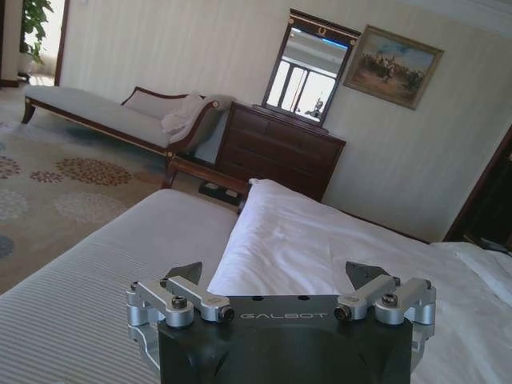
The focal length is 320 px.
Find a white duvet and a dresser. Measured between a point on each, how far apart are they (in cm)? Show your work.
White duvet: pixel (290, 246), depth ~ 109.4 cm
Dresser: pixel (266, 144), depth ~ 310.9 cm
Offset across the image ~ 67.9 cm
Depth offset = 310.9 - 109.4 = 201.5 cm
Distance = sqrt(offset across the image**2 + depth offset**2) = sqrt(67.9**2 + 201.5**2) = 212.6 cm
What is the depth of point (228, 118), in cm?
308.7
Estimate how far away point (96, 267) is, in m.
0.923
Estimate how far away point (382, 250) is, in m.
1.307
